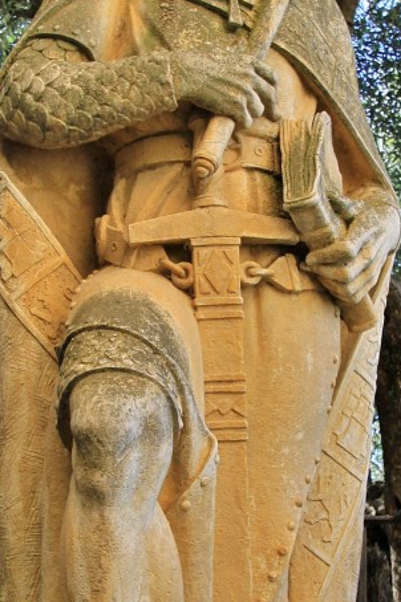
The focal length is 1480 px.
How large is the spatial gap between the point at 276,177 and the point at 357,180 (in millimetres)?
490

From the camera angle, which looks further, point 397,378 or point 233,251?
point 397,378

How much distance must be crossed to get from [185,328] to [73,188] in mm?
674

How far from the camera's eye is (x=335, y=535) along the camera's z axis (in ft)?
13.8

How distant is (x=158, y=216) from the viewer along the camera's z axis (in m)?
4.15

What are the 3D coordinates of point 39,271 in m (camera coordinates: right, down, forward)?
(-0.45, -0.08, 4.17)

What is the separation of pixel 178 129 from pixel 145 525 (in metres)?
1.24

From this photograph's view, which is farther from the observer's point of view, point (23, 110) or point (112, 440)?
point (23, 110)

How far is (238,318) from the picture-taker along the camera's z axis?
403 centimetres

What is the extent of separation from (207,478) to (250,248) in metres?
0.73

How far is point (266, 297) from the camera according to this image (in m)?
4.14

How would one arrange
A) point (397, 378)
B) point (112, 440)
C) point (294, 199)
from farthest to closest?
point (397, 378) → point (294, 199) → point (112, 440)

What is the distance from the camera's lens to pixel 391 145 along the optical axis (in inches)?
406

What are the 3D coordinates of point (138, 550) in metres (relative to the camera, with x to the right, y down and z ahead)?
(-0.15, 0.59, 3.50)

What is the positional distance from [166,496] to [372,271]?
0.98 m

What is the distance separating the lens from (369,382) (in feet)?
14.6

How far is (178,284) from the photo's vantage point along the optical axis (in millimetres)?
4072

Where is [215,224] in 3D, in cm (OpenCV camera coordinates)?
(4, -21, 409)

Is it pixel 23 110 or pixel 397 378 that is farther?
pixel 397 378

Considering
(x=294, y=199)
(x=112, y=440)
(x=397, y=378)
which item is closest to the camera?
(x=112, y=440)

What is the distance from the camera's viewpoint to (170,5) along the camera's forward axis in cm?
440

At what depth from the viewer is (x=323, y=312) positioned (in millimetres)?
4222

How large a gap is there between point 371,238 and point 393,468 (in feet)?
15.3
